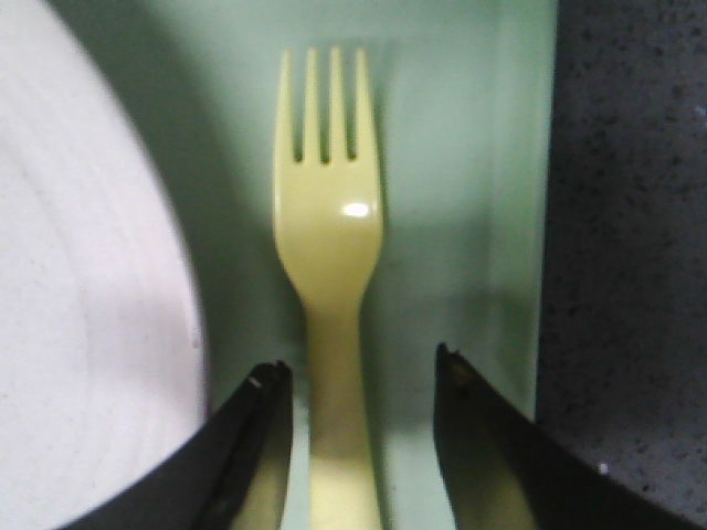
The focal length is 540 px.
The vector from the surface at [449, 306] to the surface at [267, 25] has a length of 8.0 cm.
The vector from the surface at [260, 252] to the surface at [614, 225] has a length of 8.7 cm.
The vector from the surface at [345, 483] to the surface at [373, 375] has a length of 2.7 cm.
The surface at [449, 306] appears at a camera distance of 13.6 cm.
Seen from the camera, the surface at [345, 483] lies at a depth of 13.7 cm.
